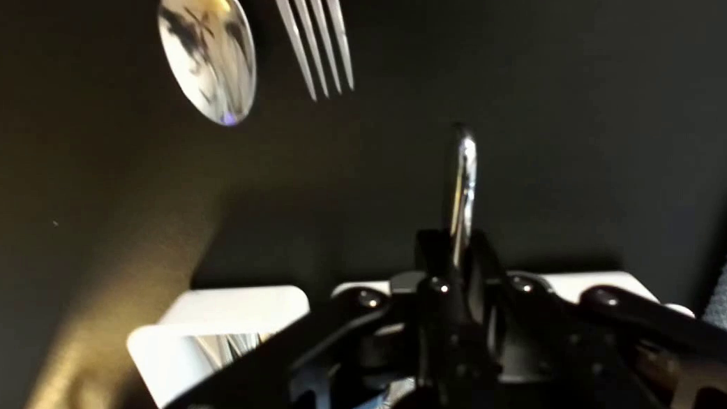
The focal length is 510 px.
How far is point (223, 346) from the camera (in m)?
0.30
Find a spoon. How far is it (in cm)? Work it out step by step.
Pixel: (203, 24)
Edge pixels: (166, 56), (250, 30)
Size in the image = √((250 - 166)² + (56 - 30)²) = 88 px
True size ≈ 3.6 cm
Depth = focal length × true size / size in the image = 510 × 3.6 / 88 = 20.9 cm
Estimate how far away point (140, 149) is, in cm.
25.5
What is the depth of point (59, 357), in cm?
34.6
